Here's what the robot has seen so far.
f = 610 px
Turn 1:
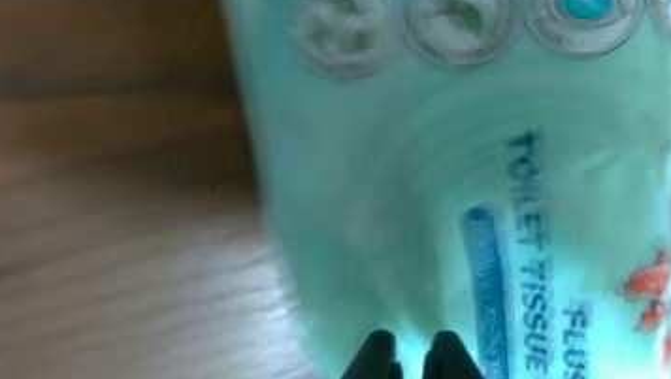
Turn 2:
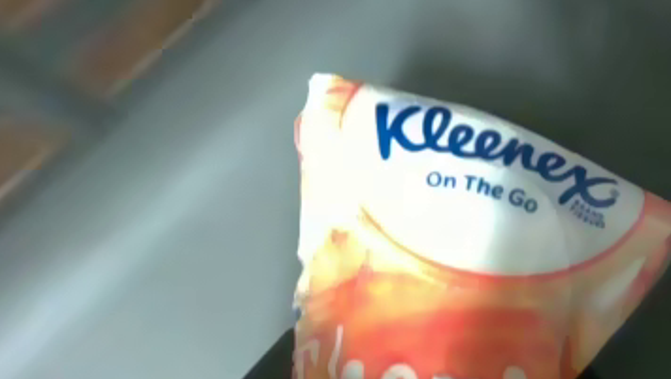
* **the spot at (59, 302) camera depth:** 120 millimeters.
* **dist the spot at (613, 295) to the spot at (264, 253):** 63 millimeters.
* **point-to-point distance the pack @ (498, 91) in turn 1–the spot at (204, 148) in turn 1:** 53 millimeters.
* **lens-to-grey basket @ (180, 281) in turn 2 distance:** 117 millimeters.
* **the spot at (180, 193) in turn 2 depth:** 119 millimeters.
